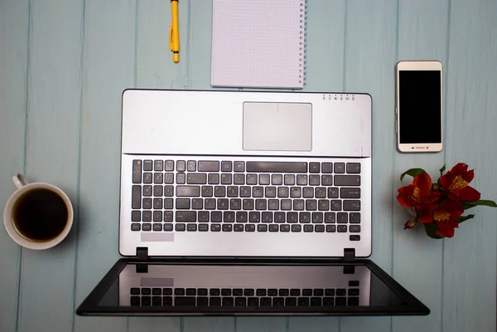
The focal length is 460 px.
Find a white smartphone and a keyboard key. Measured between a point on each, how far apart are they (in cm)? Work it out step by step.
White smartphone: pixel (418, 106), depth ≈ 69.8 cm
Keyboard key: pixel (277, 167), depth ≈ 68.3 cm
Gap across the image ≈ 23.5 cm
Depth gap = 69.8 − 68.3 = 1.5 cm
Straight-line distance = √(gap across the image² + depth gap²) = √(23.5² + 1.5²) = 23.5 cm
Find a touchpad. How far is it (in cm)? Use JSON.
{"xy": [277, 126], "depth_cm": 68.9}
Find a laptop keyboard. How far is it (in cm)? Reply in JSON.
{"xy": [244, 196], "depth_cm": 68.1}
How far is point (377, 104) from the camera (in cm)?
70.3
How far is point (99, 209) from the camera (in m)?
0.690
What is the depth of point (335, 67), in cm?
70.5
